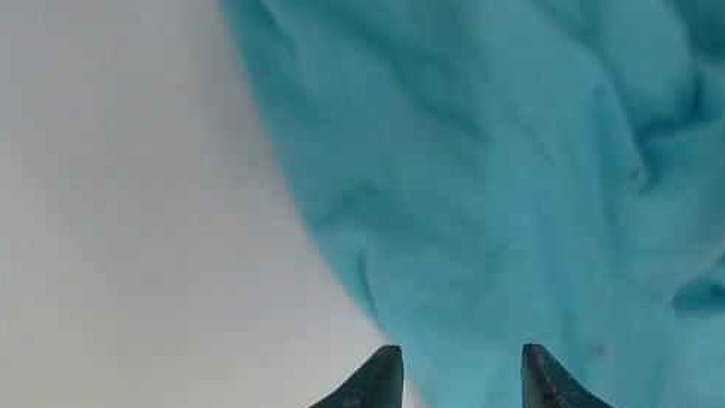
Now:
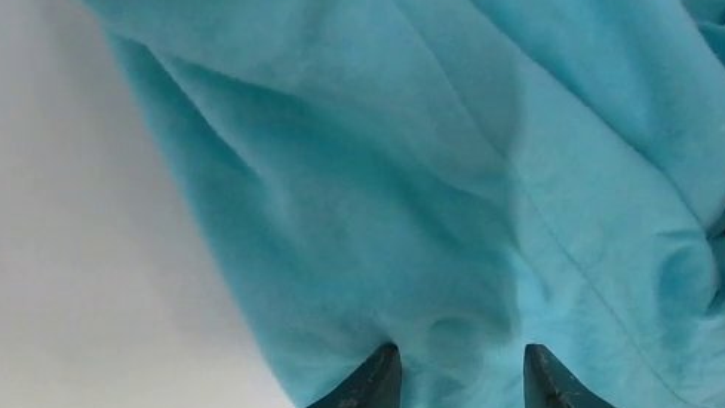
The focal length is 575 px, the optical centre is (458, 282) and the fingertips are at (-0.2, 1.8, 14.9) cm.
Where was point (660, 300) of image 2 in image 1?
[602, 179]
